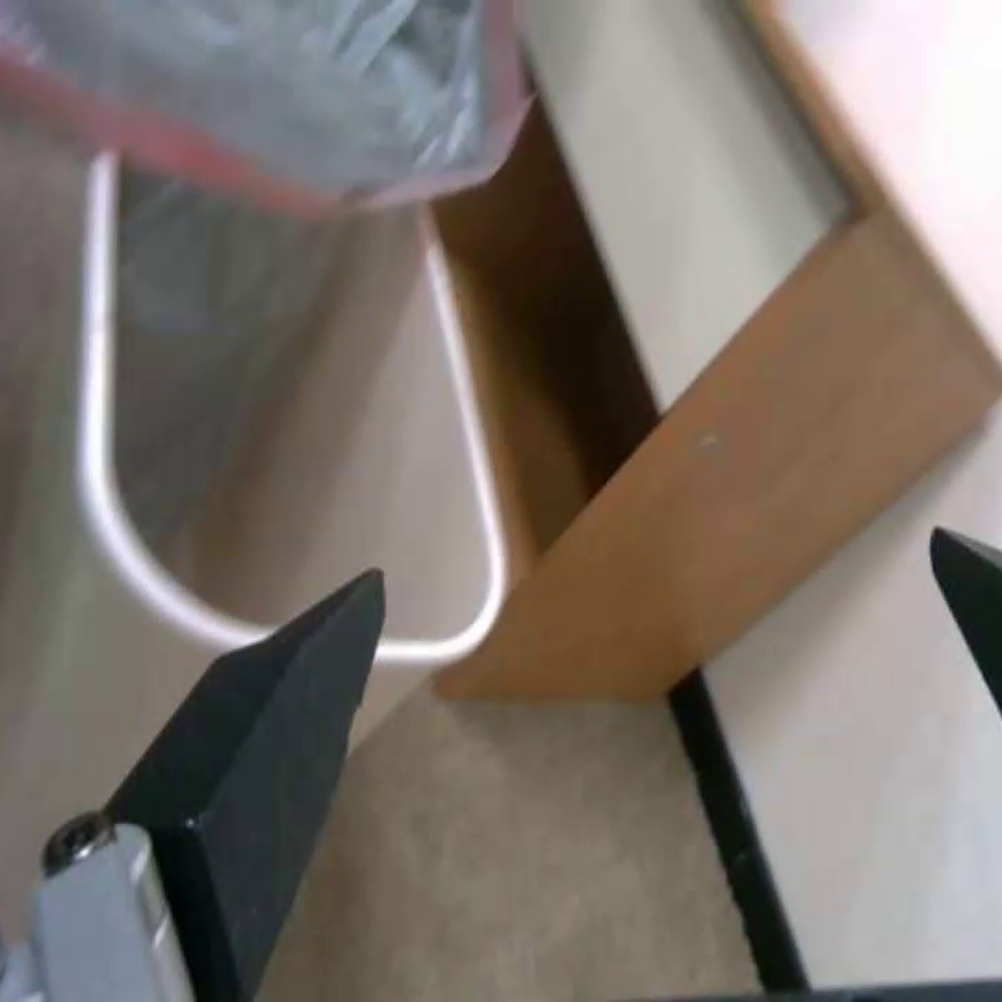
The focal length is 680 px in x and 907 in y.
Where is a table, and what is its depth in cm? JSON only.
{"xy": [774, 459], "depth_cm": 50.7}
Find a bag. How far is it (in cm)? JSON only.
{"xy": [288, 84], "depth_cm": 26.6}
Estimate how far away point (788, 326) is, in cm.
39.7
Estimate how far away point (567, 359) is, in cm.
83.3
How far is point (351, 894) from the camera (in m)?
0.47
